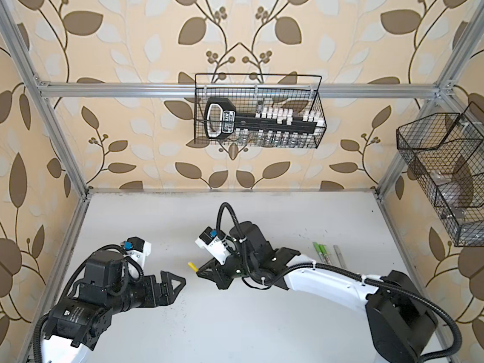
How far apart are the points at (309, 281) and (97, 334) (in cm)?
38.4
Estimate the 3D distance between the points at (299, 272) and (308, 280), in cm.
2.1
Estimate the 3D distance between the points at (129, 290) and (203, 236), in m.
0.22
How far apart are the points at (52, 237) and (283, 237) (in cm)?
77.8
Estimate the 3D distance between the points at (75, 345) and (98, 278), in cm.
11.2
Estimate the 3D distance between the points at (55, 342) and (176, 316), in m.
0.47
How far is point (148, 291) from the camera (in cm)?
63.4
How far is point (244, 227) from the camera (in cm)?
70.1
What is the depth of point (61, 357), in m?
0.46
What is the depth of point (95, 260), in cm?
53.6
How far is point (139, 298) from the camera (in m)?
0.63
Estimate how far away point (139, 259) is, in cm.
66.8
